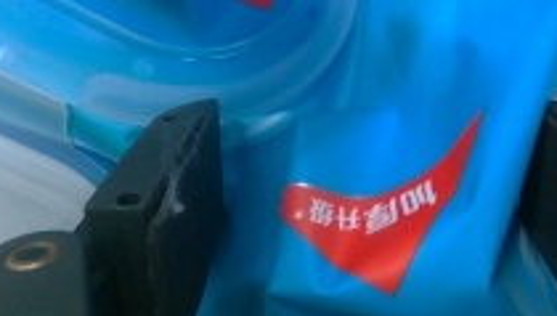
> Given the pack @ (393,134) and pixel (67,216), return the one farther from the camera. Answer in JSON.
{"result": "pixel (67,216)"}
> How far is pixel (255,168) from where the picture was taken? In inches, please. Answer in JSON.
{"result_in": 3.9}
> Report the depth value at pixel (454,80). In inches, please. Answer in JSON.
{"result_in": 3.4}
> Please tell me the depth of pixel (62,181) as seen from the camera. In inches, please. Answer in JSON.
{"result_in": 4.9}
